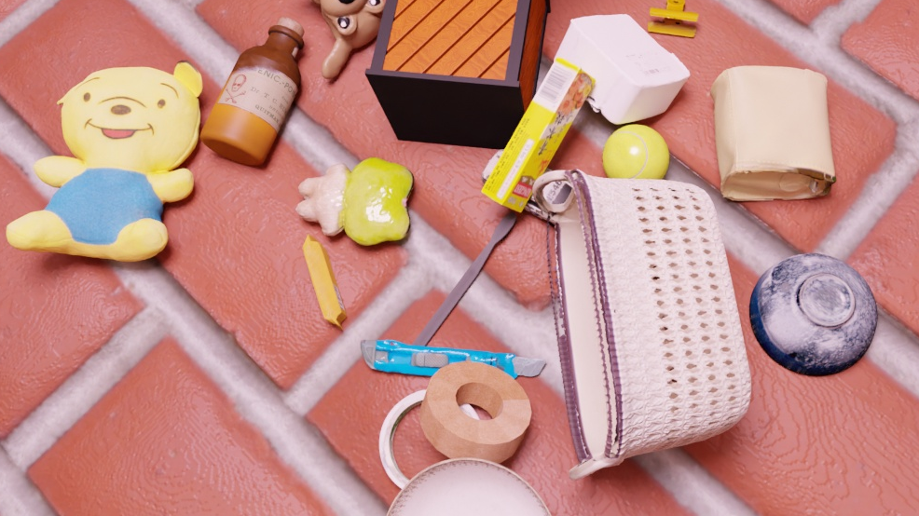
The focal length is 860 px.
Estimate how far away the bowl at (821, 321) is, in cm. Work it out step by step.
Endpoints: (749, 314), (877, 314)
Real size ≈ 11.5 cm
Size in pixels = 877 − 749 = 128 px
Depth = focal length × real size / size in pixels = 860 × 11.5 / 128 = 77.3 cm
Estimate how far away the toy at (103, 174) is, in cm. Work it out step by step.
Endpoints: (114, 66), (114, 261)
Real size ≈ 19.6 cm
Size in pixels = 261 − 66 = 195 px
Depth = focal length × real size / size in pixels = 860 × 19.6 / 195 = 86.4 cm
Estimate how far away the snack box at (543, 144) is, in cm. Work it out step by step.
Endpoints: (577, 66), (498, 204)
Real size ≈ 14.9 cm
Size in pixels = √((577 − 498)² + (204 − 66)²) = 159 px
Depth = focal length × real size / size in pixels = 860 × 14.9 / 159 = 80.6 cm
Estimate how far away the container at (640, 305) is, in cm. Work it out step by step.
Endpoints: (573, 170), (618, 464)
Real size ≈ 25.2 cm
Size in pixels = √((618 − 573)² + (464 − 170)²) = 297 px
Depth = focal length × real size / size in pixels = 860 × 25.2 / 297 = 73.0 cm
